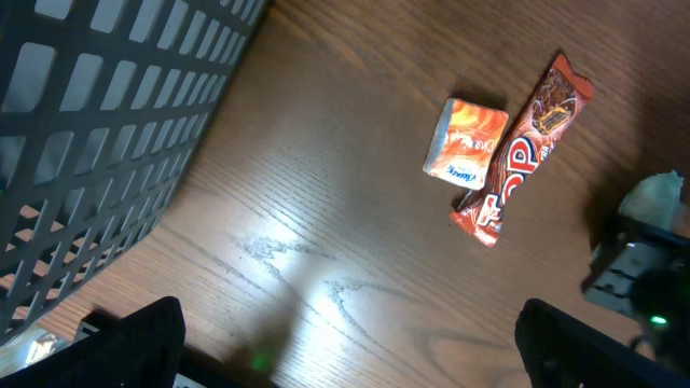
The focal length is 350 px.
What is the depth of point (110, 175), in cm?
21.1
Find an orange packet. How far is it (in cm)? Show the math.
Location: (470, 125)
Edges: (450, 182), (478, 105)
Size in pixels = √((478 − 450)² + (182 − 105)²) = 82 px
True size ≈ 7.2 cm
Depth = focal length × true size ÷ size in pixels = 350 × 7.2 ÷ 82 = 30.7 cm
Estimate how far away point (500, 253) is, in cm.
36.5
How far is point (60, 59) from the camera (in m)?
0.13
